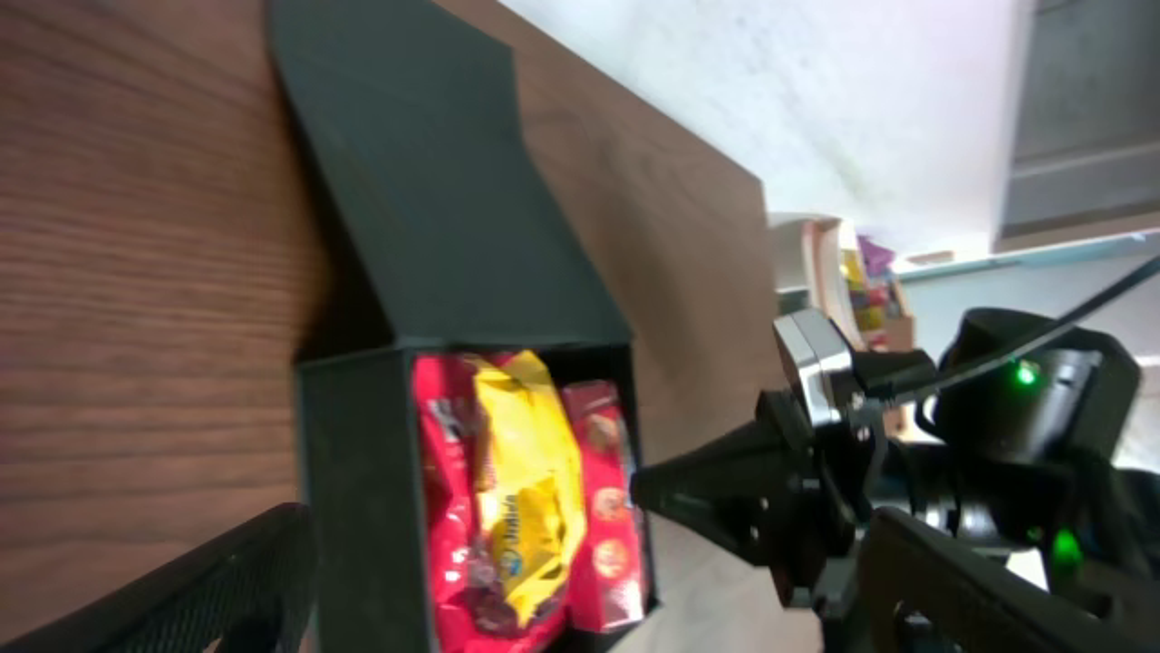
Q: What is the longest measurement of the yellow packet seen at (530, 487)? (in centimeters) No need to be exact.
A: About 12 centimeters.
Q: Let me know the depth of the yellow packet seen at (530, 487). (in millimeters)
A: About 275 millimeters.
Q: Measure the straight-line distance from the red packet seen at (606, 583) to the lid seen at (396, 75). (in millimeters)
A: About 328 millimeters.
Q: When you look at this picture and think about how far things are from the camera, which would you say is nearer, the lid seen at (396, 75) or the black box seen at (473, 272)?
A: The black box.
